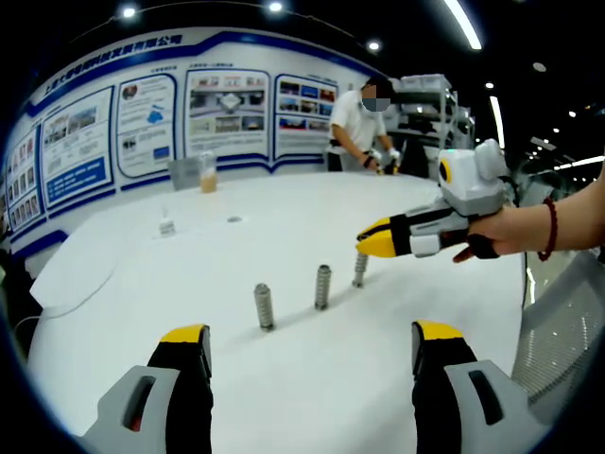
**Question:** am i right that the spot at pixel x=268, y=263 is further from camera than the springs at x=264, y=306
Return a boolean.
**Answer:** True

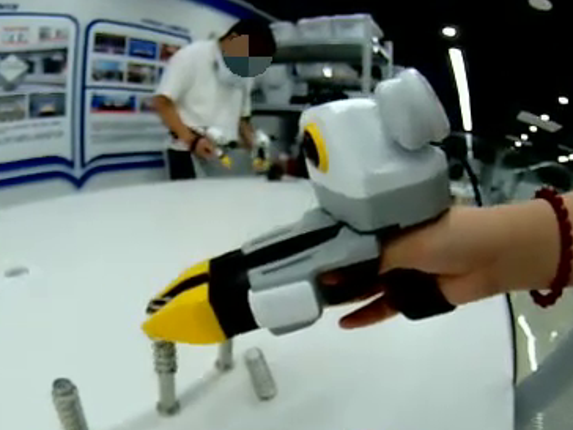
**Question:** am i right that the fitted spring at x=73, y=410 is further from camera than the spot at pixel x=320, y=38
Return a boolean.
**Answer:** False

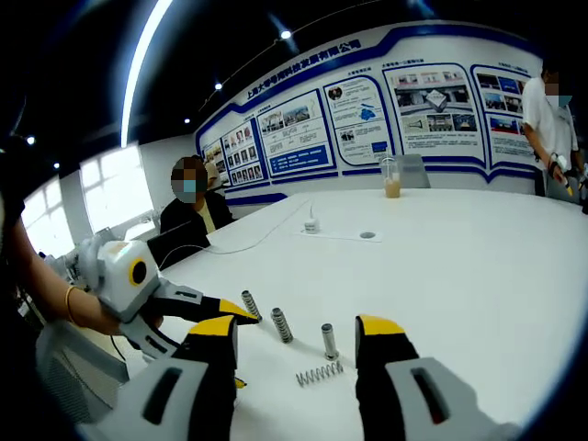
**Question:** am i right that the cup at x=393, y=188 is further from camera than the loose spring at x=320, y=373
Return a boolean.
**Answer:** True

